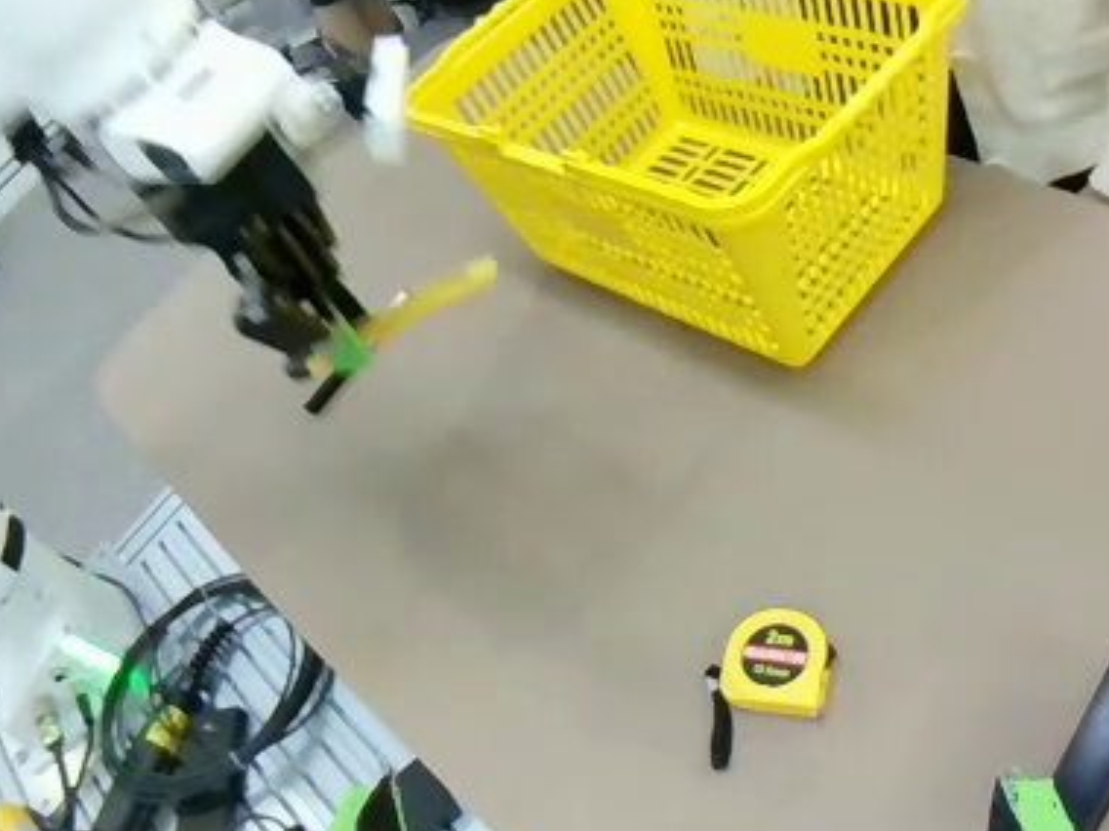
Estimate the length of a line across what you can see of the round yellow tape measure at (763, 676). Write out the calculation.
Actual size ~ 7.4 cm
Endpoints: (715, 704), (827, 641)
Apparent size = sqrt((827 - 715)**2 + (704 - 641)**2) = 129 px
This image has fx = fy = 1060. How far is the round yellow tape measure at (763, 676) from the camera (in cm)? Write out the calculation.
Depth = focal length * actual size / apparent size = 1060 * 7.4 / 129 = 60.8 cm
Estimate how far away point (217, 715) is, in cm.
88.4
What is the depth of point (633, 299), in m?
0.814
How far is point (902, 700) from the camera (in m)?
0.570
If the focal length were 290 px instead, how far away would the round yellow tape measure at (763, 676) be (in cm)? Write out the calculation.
Depth = focal length * actual size / apparent size = 290 * 7.4 / 129 = 16.6 cm
